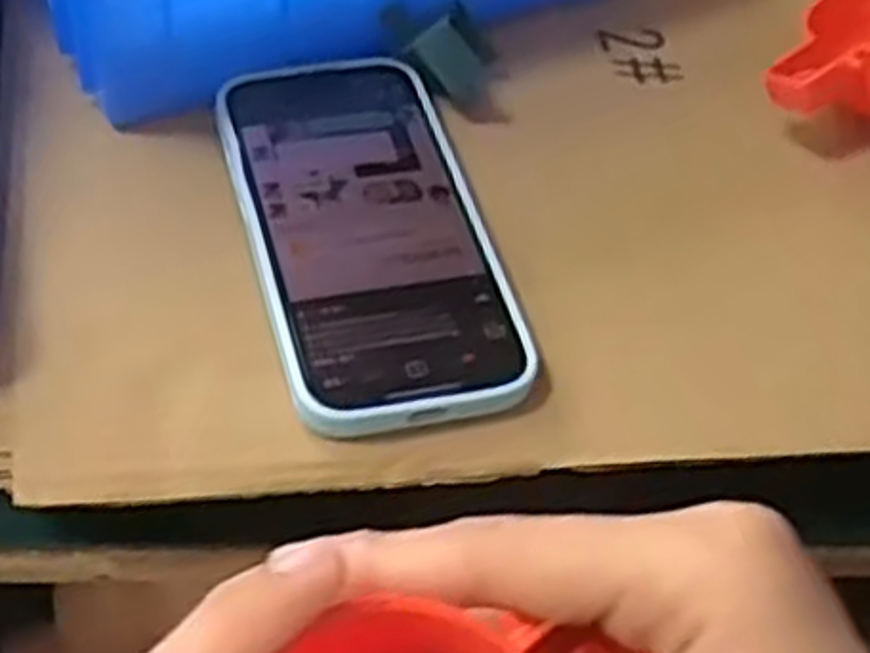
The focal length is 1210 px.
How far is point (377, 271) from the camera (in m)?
0.389
